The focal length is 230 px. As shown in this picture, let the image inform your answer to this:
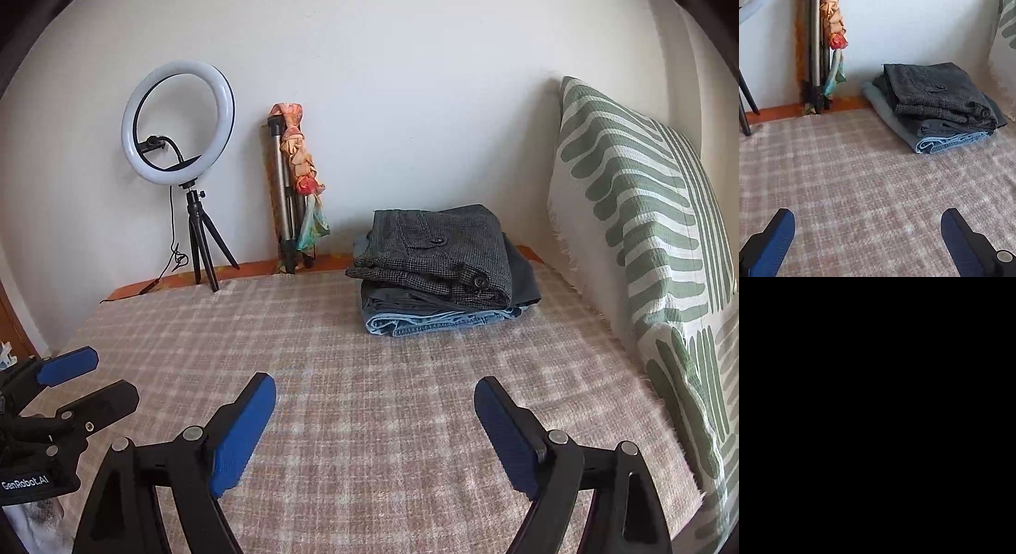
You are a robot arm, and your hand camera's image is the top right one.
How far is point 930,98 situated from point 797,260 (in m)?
0.343

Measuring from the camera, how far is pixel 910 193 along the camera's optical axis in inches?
12.69

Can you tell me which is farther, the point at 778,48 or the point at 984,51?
the point at 984,51

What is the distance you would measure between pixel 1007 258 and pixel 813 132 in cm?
40.5

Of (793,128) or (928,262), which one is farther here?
(793,128)

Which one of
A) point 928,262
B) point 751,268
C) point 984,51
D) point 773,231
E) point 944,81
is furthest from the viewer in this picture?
point 984,51

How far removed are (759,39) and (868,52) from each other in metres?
0.259

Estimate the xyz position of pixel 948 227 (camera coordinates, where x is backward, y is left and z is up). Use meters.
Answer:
(-0.099, -0.035, -0.042)

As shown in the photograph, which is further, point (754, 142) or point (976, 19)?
point (976, 19)

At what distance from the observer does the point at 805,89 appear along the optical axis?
19.05 inches

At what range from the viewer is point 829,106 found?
511mm

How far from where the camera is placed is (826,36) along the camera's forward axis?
0.418 meters

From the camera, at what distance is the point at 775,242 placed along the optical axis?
0.081 metres

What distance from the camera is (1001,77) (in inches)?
22.96

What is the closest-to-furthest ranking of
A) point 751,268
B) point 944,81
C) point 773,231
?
1. point 751,268
2. point 773,231
3. point 944,81

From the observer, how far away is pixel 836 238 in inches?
9.95

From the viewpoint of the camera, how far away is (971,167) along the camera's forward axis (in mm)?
381

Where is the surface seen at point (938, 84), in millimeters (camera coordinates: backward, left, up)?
(-475, -135, 120)

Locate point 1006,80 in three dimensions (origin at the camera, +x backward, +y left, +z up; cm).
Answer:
(-57.0, -37.8, 17.3)

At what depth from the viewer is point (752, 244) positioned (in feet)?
0.242

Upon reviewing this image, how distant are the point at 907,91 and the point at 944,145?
0.128 metres

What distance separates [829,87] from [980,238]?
45.0 cm

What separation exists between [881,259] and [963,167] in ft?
0.738
